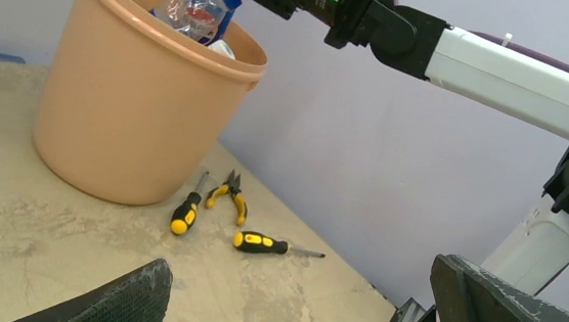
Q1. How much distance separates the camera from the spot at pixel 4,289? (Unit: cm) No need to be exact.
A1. Looks like 42 cm.

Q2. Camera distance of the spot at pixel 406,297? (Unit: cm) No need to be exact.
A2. Around 83 cm.

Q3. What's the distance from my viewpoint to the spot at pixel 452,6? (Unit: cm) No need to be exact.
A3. That's 73 cm.

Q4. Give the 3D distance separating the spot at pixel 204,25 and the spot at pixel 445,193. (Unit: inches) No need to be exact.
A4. I'd say 20 in.

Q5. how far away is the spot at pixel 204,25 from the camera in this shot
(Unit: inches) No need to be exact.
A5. Roughly 20 in from the viewpoint.

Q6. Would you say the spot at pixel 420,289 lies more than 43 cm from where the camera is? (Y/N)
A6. Y

